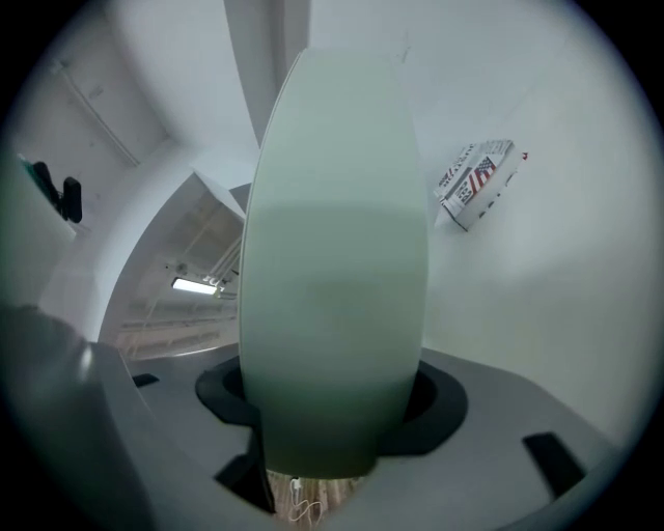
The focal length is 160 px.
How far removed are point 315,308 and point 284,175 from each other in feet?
0.20

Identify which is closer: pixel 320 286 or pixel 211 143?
pixel 320 286

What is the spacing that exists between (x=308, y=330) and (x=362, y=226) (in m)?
0.05

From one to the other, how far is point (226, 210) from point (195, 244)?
79.2 cm

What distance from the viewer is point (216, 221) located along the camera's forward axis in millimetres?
2294

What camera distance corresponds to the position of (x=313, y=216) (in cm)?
6.4

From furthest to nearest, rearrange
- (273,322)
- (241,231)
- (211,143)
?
(241,231)
(211,143)
(273,322)

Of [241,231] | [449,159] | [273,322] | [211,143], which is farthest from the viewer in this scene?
[241,231]

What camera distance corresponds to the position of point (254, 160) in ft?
2.12

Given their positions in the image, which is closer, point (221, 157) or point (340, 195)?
point (340, 195)

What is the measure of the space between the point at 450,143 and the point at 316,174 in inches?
19.99

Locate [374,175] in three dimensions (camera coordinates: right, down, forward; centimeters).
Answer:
(1.9, -4.1, 6.6)

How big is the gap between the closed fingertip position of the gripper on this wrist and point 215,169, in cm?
111.1

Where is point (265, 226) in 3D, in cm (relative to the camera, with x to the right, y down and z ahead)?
(-2.9, -1.6, 6.4)

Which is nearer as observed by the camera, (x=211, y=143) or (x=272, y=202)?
(x=272, y=202)

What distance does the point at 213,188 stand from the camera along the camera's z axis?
861 millimetres

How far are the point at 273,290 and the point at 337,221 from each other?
0.04 m

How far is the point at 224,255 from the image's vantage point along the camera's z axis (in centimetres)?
267.9

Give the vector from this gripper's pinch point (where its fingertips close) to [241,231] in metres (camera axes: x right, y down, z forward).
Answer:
(-1.922, -0.727, 2.895)

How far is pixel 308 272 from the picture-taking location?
63mm

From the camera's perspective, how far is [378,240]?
0.07 m

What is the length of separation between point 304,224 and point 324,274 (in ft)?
0.07

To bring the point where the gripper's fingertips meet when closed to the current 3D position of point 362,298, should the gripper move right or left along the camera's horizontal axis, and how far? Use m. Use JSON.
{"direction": "right", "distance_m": 0.019}

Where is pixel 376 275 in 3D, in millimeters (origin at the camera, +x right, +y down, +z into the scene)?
(18, 5, 64)

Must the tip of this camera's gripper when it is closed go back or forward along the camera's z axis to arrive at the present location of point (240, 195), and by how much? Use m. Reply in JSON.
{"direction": "forward", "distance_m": 0.647}

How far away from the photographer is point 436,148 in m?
0.35

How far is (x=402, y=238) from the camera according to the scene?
0.216ft
